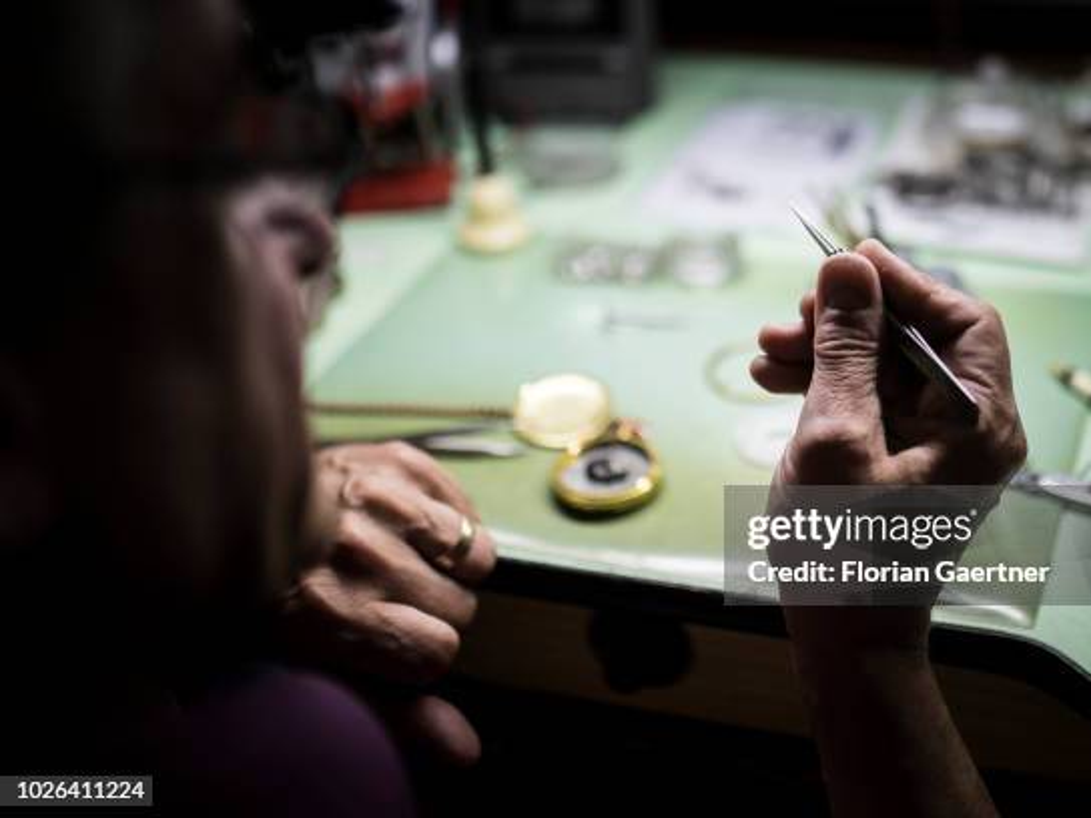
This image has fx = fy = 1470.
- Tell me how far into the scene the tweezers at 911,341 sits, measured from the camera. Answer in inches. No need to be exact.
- Close to 23 in.
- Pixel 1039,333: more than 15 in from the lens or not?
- Yes
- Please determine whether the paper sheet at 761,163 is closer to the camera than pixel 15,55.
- No
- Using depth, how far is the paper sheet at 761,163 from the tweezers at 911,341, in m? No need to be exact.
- That's roughly 0.47 m.
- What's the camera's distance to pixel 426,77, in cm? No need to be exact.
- It's 103 cm away.
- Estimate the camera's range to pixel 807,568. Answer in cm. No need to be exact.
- Its depth is about 59 cm.
